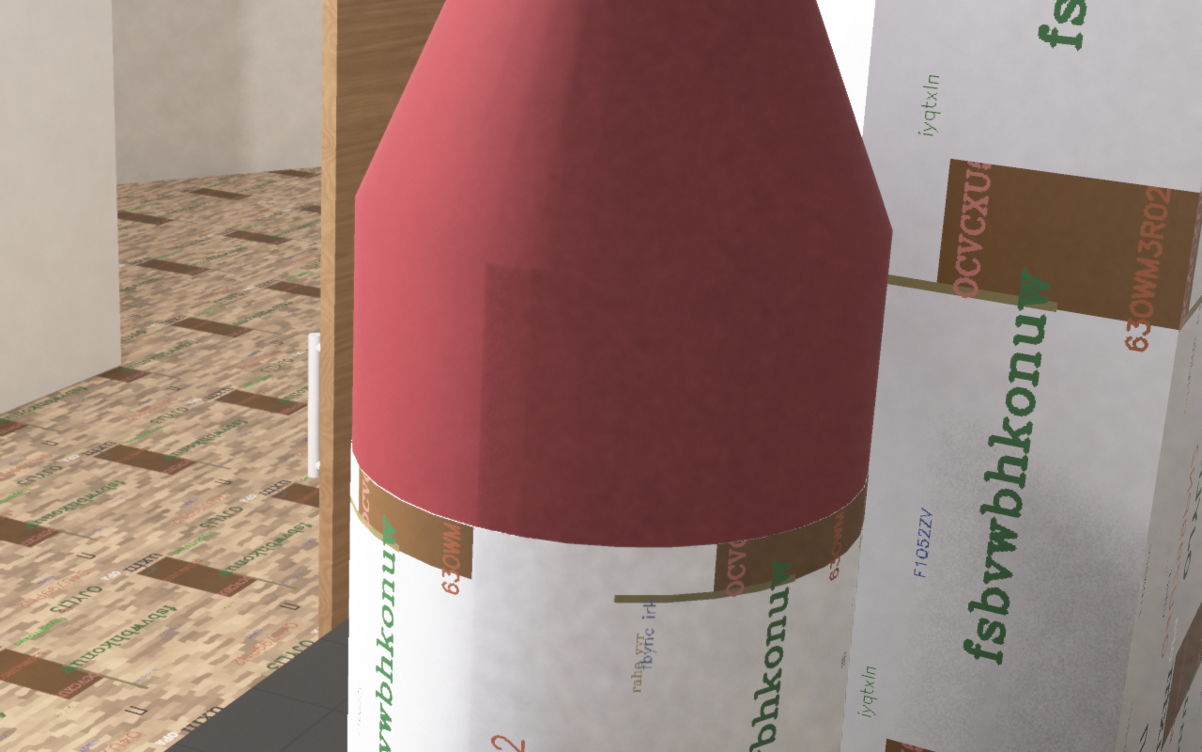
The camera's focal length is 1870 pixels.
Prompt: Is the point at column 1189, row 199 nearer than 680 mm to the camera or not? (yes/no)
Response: Yes

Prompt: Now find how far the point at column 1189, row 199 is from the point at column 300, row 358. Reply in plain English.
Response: About 2592 mm apart.

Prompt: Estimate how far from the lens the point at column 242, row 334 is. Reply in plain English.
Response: Estimated at 2916 mm.

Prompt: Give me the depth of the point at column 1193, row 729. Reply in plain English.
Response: Roughly 418 mm from the viewpoint.

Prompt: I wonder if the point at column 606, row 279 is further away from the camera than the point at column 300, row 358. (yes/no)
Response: No

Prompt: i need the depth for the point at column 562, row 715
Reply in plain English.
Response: Around 249 mm.

